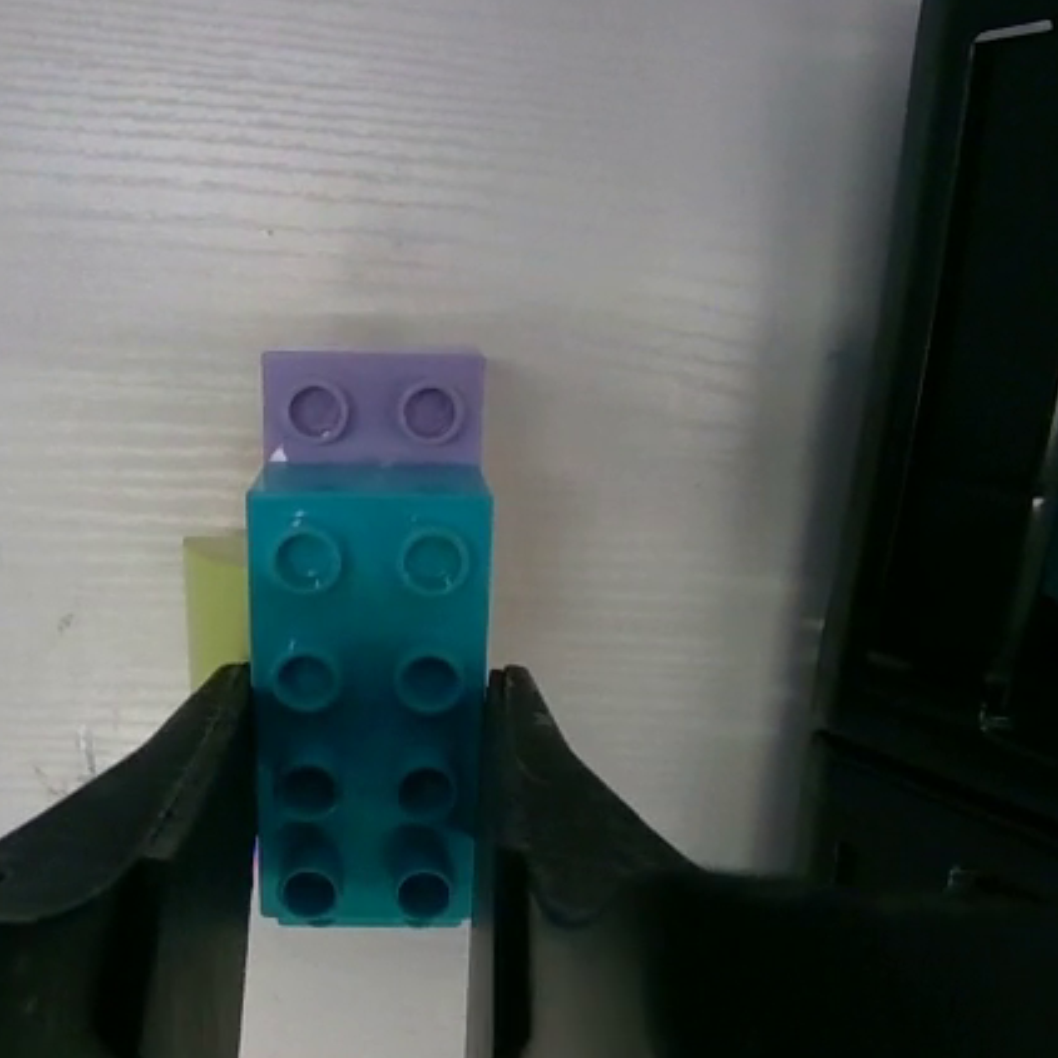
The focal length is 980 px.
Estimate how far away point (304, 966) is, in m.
0.21
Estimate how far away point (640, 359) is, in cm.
17.3
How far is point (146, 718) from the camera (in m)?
0.20
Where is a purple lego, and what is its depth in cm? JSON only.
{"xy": [339, 404], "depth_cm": 13.7}
